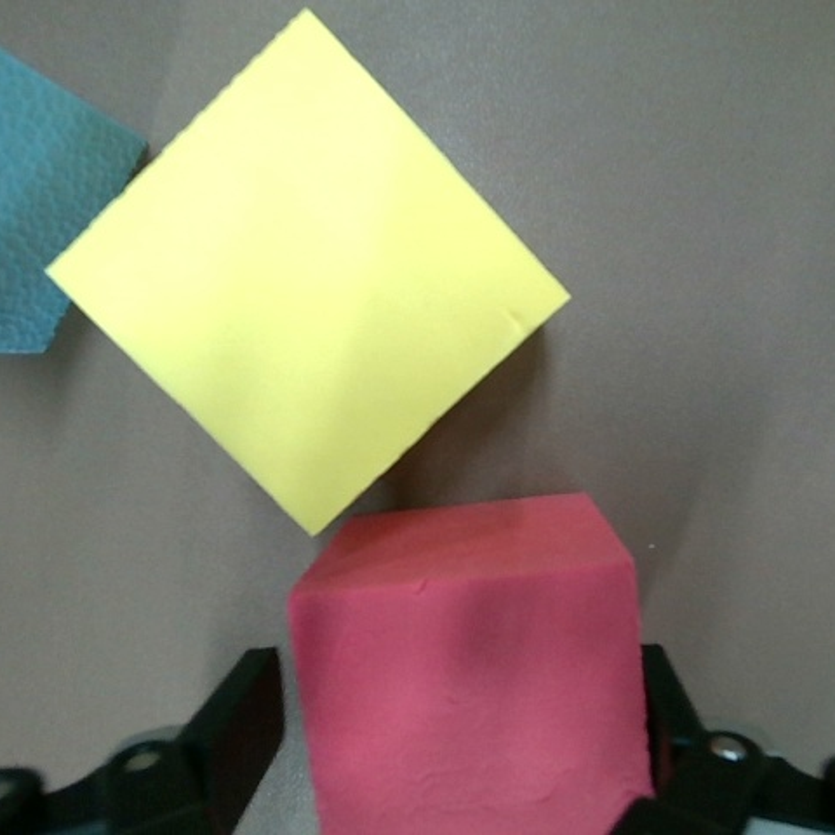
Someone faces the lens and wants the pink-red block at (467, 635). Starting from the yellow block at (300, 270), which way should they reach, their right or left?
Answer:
left
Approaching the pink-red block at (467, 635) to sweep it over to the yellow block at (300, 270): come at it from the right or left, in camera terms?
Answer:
right
